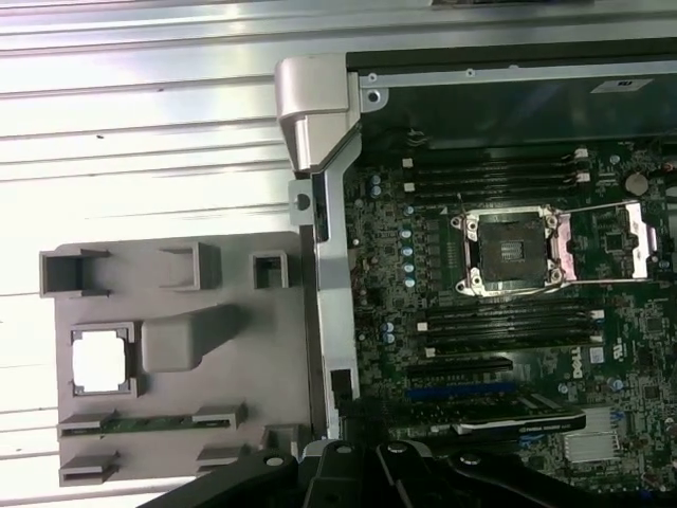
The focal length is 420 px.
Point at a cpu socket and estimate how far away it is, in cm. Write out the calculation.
Location: (515, 246)
Endpoints: (465, 254), (565, 246)
Span in the image = √((565 - 465)² + (254 - 246)²) = 100 px
Real span ≈ 8.5 cm
Depth = focal length · real span / span in the image = 420 · 8.5 / 100 = 35.7 cm
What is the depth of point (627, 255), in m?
0.364
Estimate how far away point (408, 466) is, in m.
0.104
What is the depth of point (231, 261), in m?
0.369
